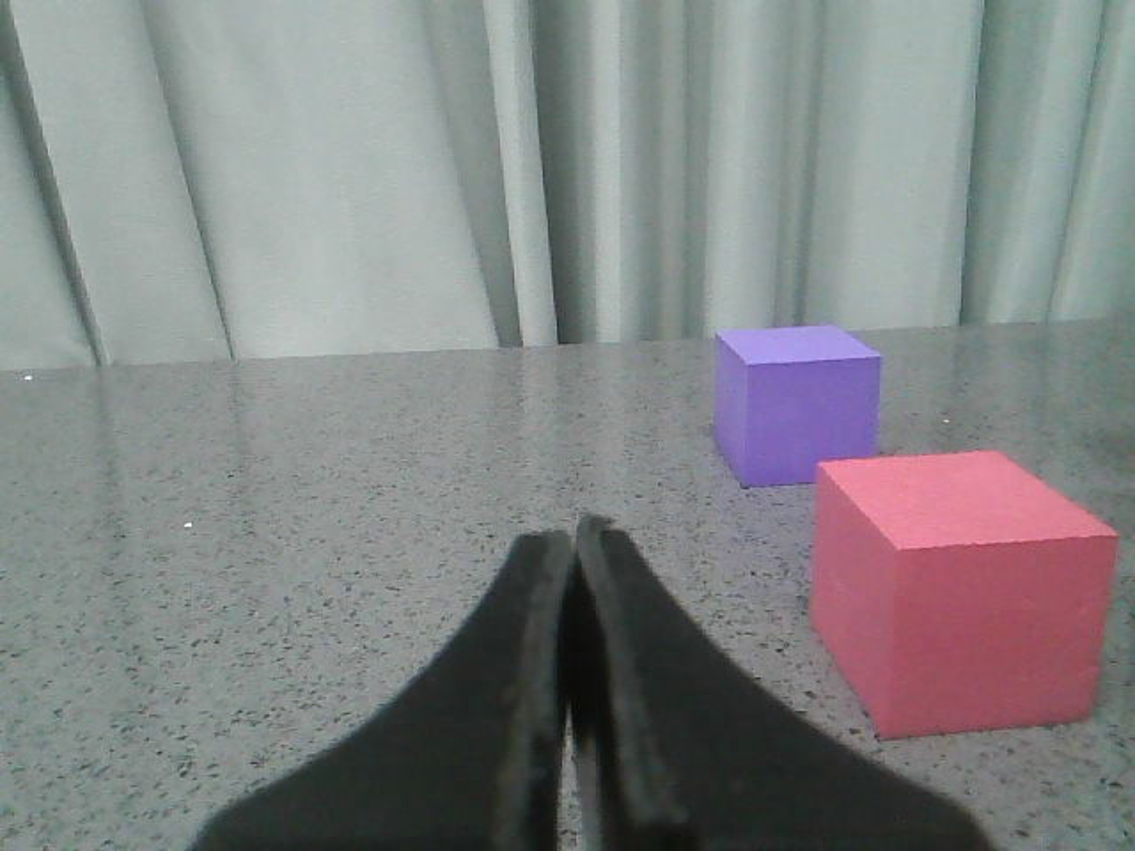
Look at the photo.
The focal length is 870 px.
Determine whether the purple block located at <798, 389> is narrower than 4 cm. no
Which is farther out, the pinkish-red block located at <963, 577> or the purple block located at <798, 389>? the purple block
